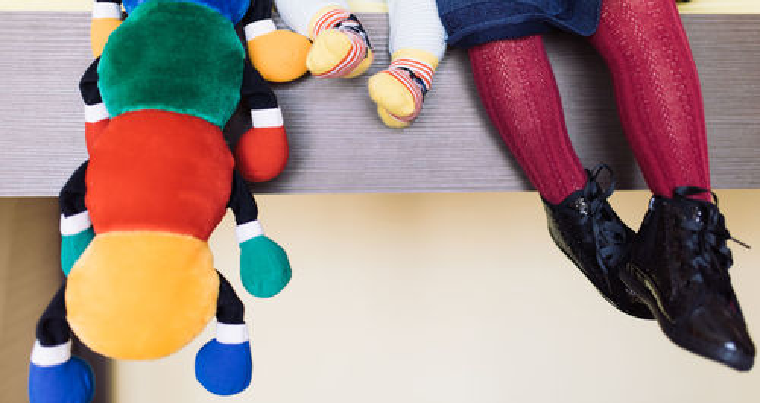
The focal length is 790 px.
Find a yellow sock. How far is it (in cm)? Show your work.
Pixel: (403, 85)
Edges: (383, 122), (423, 50)
Apparent size = sqrt((423 - 383)^2 + (122 - 50)^2) = 82 px
Actual size: about 9.2 cm
Depth = focal length * actual size / apparent size = 790 * 9.2 / 82 = 88.6 cm
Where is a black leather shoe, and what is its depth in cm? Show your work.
Pixel: (596, 241)
Edges: (573, 192), (633, 315)
Apparent size = sqrt((633 - 573)^2 + (315 - 192)^2) = 137 px
Actual size: about 16.0 cm
Depth = focal length * actual size / apparent size = 790 * 16.0 / 137 = 92.3 cm
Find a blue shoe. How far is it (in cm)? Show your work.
Pixel: (224, 365)
Edges: (213, 393), (239, 326)
Apparent size = sqrt((239 - 213)^2 + (393 - 326)^2) = 72 px
Actual size: about 7.6 cm
Depth = focal length * actual size / apparent size = 790 * 7.6 / 72 = 83.4 cm
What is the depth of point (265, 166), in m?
0.92
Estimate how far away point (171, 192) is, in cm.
76.0
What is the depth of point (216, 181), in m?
0.81
